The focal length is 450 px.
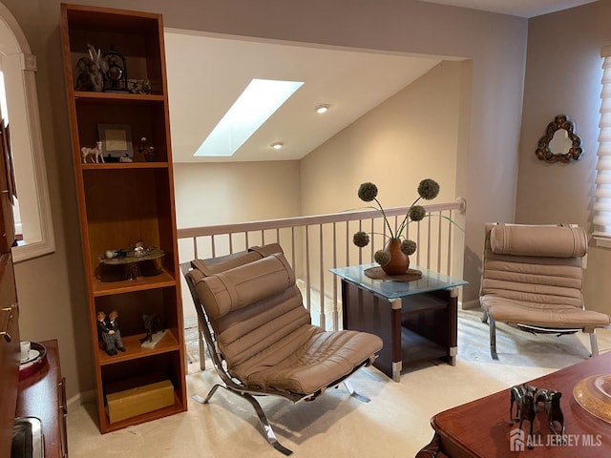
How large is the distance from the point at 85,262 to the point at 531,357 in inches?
109

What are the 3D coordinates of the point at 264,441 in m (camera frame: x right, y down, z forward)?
(-0.20, 1.03, 2.19)

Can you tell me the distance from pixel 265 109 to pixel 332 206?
1716 mm

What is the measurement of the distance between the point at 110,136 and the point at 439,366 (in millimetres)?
2376

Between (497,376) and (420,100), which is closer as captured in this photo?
(497,376)

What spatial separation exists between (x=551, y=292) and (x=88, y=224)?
9.94 feet

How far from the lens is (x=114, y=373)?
2570 millimetres

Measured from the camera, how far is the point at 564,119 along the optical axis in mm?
3594

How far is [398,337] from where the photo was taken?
266cm

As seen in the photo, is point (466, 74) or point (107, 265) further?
point (466, 74)

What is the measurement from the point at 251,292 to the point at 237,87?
2154mm

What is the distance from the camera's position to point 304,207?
6469 mm

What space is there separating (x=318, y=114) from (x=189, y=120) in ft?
4.54

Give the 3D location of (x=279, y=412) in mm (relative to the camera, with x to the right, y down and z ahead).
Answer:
(-141, 987, 2416)

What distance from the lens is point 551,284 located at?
320 centimetres

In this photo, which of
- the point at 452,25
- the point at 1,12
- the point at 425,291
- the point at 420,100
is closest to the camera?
the point at 1,12

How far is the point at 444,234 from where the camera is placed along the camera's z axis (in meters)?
4.13

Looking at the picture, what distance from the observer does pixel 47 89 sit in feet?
7.38

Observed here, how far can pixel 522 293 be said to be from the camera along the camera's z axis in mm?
3232

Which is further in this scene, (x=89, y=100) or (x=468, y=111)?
(x=468, y=111)

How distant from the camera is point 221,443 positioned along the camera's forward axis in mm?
2180

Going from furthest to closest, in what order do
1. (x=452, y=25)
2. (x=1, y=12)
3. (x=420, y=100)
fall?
(x=420, y=100) > (x=452, y=25) > (x=1, y=12)

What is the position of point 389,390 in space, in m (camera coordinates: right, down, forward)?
(0.49, 0.94, 2.62)
